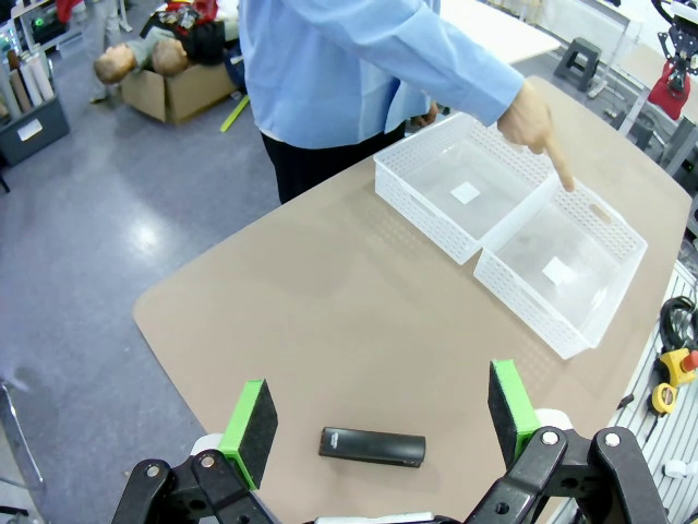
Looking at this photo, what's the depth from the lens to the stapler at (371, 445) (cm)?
40 centimetres
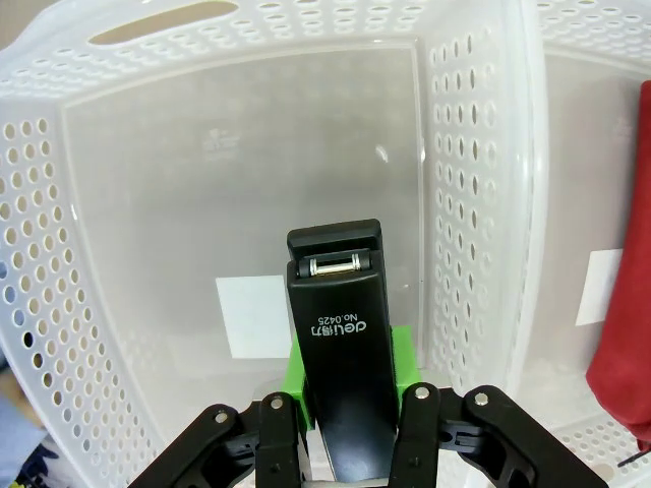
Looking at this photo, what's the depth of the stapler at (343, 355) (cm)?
11 centimetres
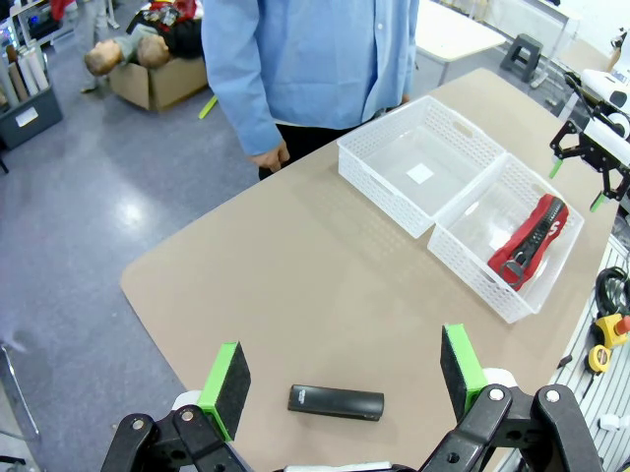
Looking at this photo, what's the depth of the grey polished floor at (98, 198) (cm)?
169 centimetres
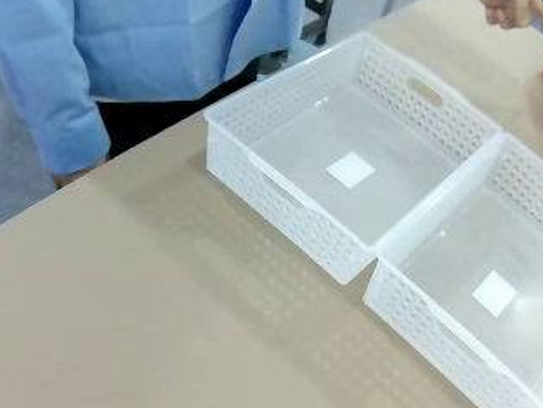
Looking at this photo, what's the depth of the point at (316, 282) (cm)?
60 centimetres
